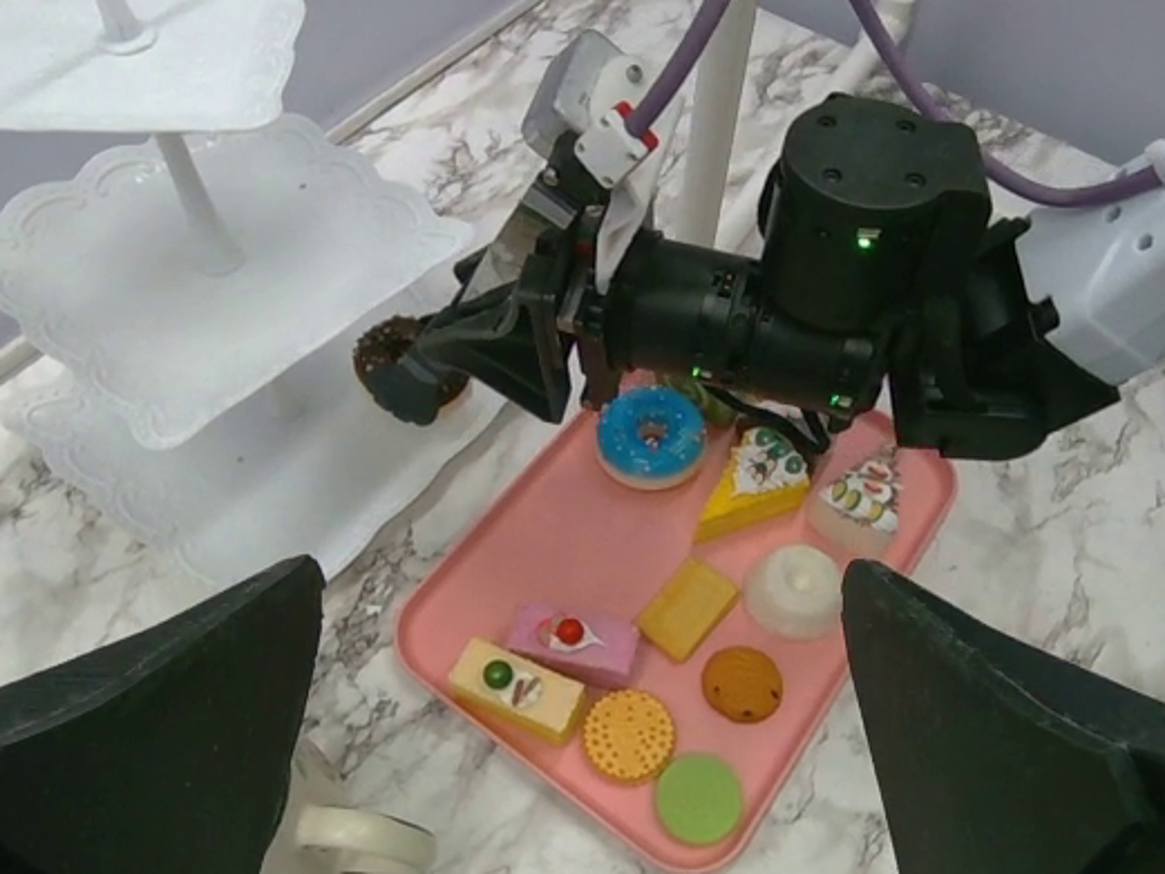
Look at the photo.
The camera sees the pink tray at a depth of 19 inches.
Between the green macaron and the blue donut, the greater distance from the camera belongs to the blue donut.
The depth of the small brown pastry is 19 inches.
The camera depth at the yellow cake slice is 20 inches.
